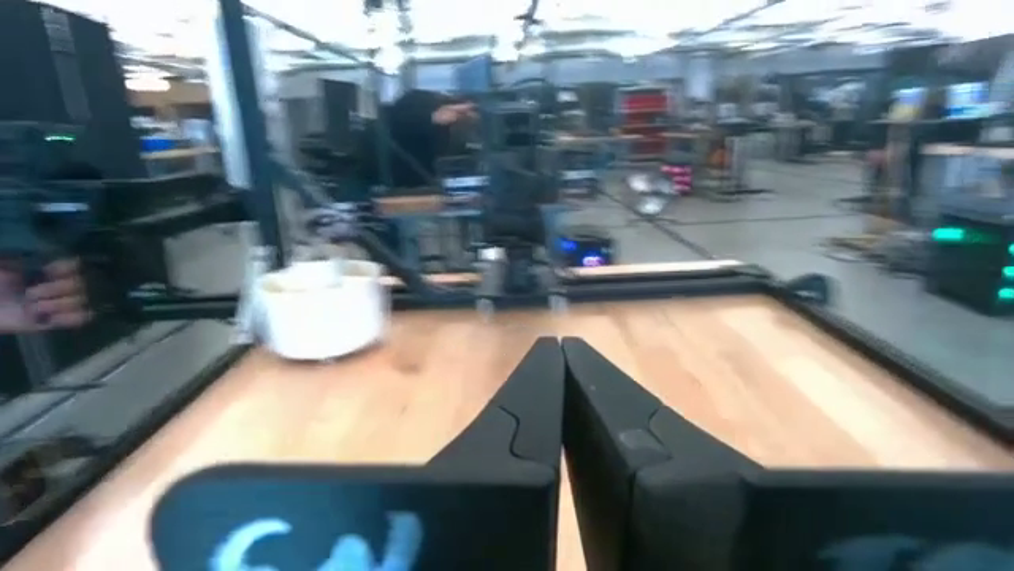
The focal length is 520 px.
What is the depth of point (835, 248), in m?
3.24
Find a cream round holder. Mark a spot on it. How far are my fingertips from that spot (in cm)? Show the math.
Where the fingertips would meet: at (557, 373), depth: about 10.9 cm
Cream round holder: at (322, 302), depth: about 57.1 cm
Forward = object depth - fingertip depth = 57.1 - 10.9 = 46.2 cm
Right of the fingertips: about -21.7 cm
Down from the fingertips: about 0.0 cm
Distance = sqrt(forward^2 + right^2 + down^2) = sqrt(46.2^2 + (-21.7)^2 + 0.0^2) = 51.0 cm
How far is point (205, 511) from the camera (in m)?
0.03
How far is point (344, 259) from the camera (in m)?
0.63
